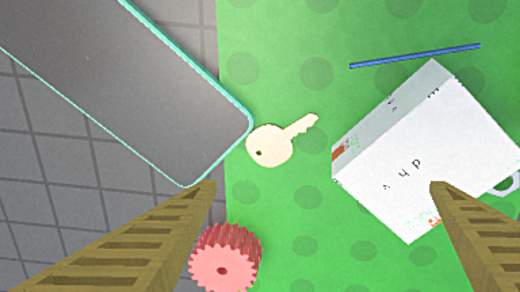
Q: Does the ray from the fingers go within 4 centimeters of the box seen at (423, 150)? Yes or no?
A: No
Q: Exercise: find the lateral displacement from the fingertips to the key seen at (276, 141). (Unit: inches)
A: Left 1.1 inches
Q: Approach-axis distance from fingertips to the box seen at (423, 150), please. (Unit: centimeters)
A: 6.0 centimeters
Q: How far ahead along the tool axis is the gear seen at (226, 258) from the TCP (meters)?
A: 0.081 meters
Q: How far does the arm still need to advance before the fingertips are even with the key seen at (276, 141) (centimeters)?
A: 9.9 centimeters
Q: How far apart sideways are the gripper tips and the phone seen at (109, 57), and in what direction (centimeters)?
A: Left 12.2 centimeters
